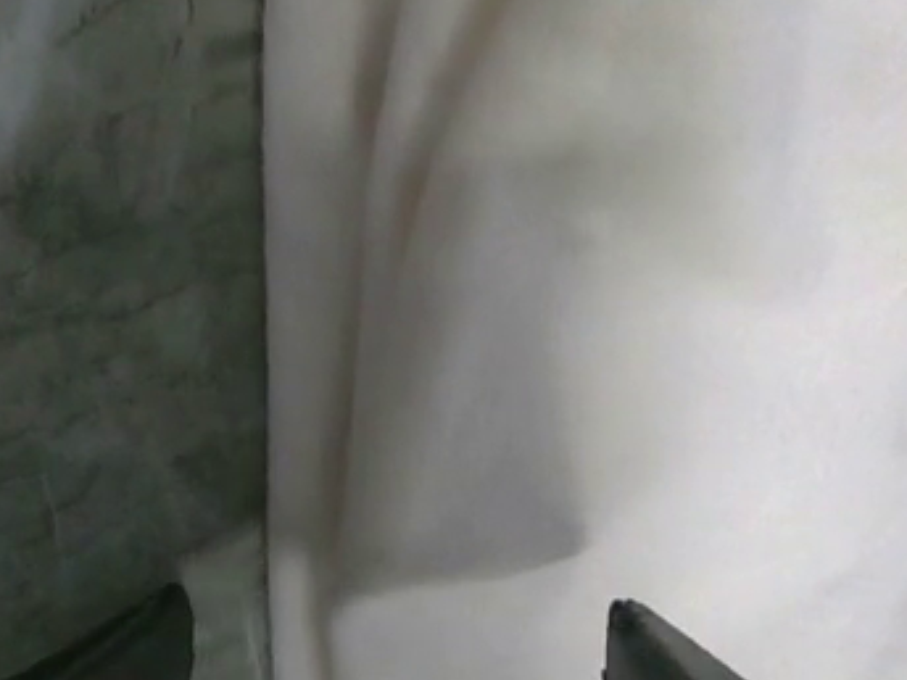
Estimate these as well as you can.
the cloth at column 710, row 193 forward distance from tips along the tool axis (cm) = 4.3
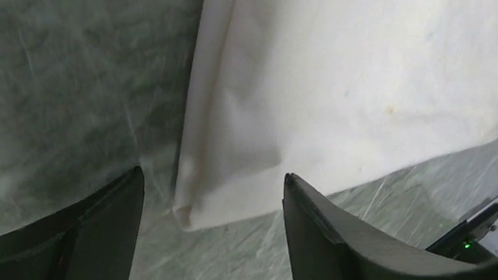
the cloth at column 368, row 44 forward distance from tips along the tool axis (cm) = 5.7
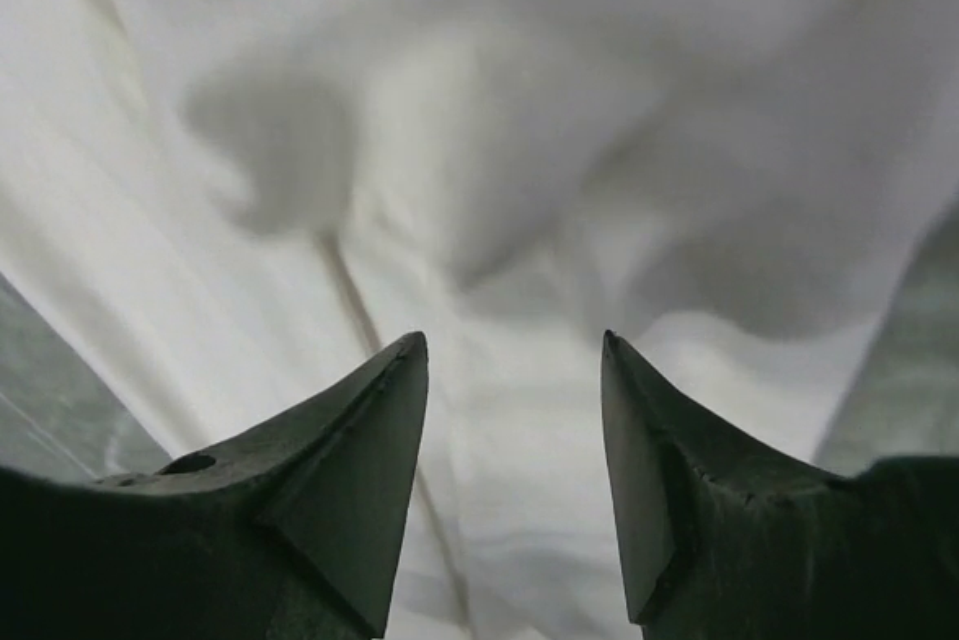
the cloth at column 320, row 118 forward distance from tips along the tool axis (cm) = 3.8
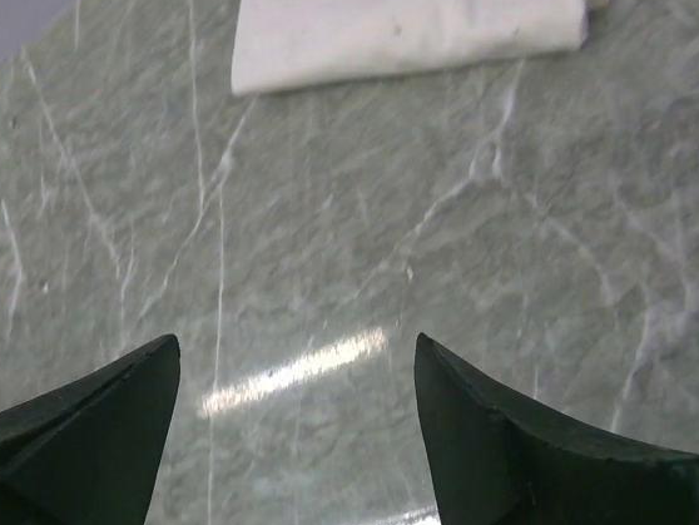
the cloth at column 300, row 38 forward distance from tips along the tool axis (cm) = 29.4
